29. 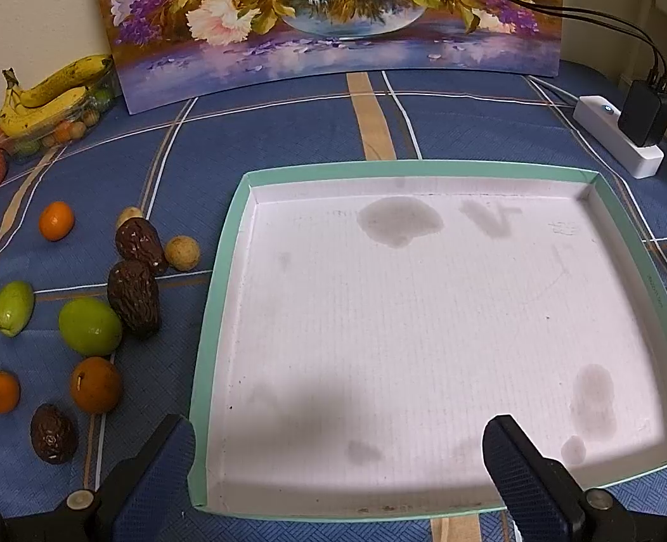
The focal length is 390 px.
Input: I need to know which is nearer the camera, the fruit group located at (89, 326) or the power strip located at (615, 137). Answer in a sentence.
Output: Depth-wise, of the fruit group located at (89, 326) and the power strip located at (615, 137), the nearer is the fruit group.
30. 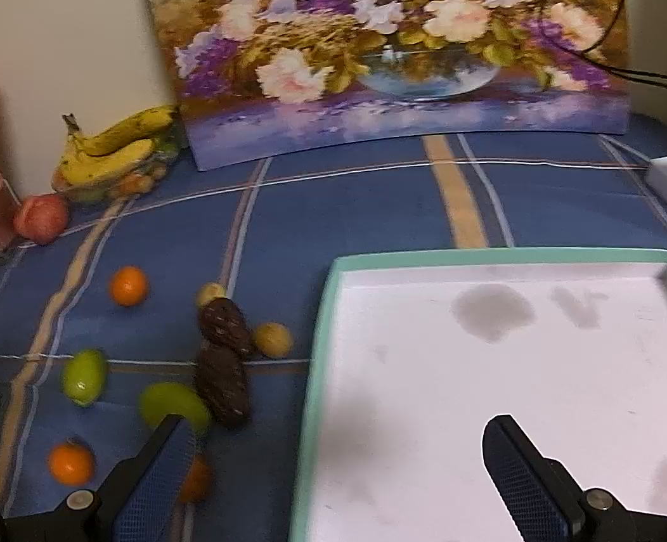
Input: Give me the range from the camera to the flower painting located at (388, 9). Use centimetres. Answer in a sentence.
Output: In this image, the depth of the flower painting located at (388, 9) is roughly 36 centimetres.
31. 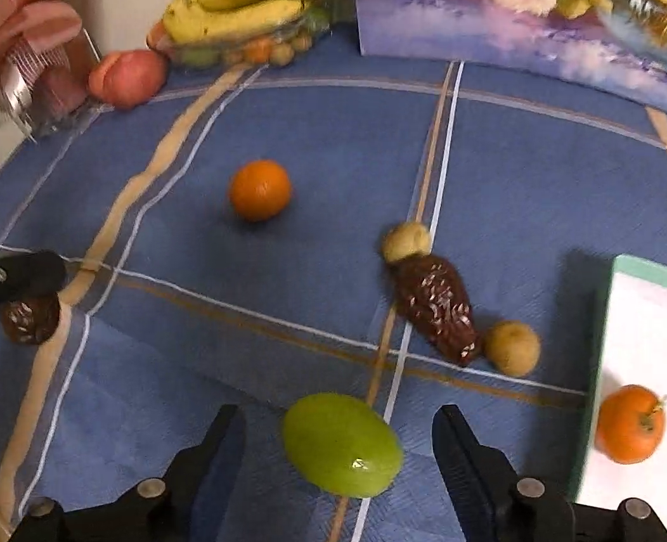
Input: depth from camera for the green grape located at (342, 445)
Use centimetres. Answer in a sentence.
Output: The green grape located at (342, 445) appears at a camera distance of 13 centimetres.
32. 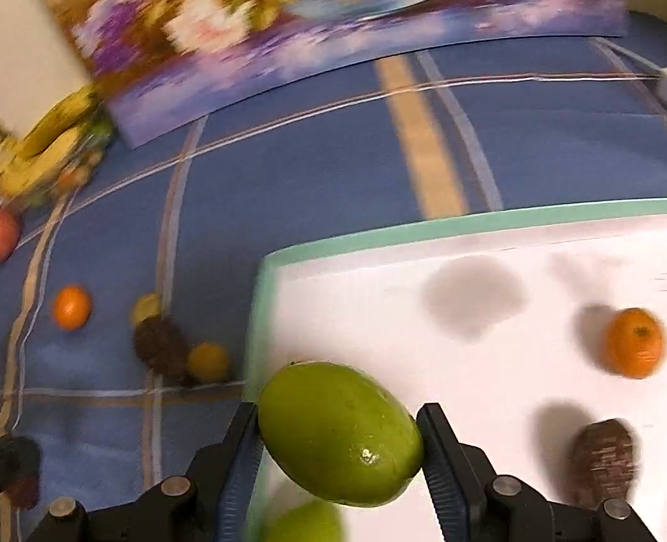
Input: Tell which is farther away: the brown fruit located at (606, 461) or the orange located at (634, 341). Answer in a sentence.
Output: Out of the brown fruit located at (606, 461) and the orange located at (634, 341), the one further from the camera is the orange.
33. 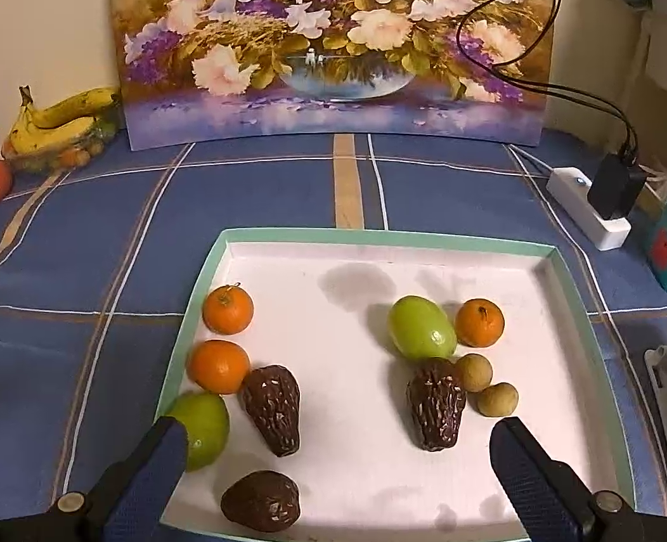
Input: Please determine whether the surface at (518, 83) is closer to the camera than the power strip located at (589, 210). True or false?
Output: false
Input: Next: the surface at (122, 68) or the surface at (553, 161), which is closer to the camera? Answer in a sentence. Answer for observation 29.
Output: Of the two, the surface at (122, 68) and the surface at (553, 161), the one nearest the camera is the surface at (553, 161).
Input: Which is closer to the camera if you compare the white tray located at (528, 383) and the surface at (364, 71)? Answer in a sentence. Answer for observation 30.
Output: Depth-wise, of the white tray located at (528, 383) and the surface at (364, 71), the nearer is the white tray located at (528, 383).
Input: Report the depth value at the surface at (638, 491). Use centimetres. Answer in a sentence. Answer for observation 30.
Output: The surface at (638, 491) has a depth from the camera of 15 centimetres.
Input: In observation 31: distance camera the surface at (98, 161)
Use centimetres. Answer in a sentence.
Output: Seen from the camera, the surface at (98, 161) lies at a depth of 34 centimetres.
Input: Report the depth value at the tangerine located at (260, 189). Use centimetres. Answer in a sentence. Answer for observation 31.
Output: From where the picture was taken, the tangerine located at (260, 189) is about 23 centimetres away.
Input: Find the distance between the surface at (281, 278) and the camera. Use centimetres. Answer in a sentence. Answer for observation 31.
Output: The estimated depth of the surface at (281, 278) from the camera is 22 centimetres.
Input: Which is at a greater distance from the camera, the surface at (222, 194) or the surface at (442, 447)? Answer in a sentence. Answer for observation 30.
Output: Of the surface at (222, 194) and the surface at (442, 447), the more distant from the viewpoint is the surface at (222, 194).
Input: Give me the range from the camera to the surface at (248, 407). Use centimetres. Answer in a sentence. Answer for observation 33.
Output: The camera sees the surface at (248, 407) at a depth of 22 centimetres.
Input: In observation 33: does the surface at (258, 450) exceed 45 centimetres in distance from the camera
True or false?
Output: false
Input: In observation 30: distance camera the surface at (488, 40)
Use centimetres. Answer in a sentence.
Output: The distance between the lens and the surface at (488, 40) is 37 centimetres.
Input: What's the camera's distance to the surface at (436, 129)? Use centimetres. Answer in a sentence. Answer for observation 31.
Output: Along the camera's viewing axis, the surface at (436, 129) is 26 centimetres out.
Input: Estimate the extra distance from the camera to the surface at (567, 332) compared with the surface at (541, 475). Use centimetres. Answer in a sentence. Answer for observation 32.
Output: The surface at (567, 332) is more remote from the camera than the surface at (541, 475) by 3 centimetres.
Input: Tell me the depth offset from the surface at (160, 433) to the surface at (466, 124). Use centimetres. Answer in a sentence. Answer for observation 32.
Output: Compared with the surface at (160, 433), the surface at (466, 124) is farther from the lens by 4 centimetres.
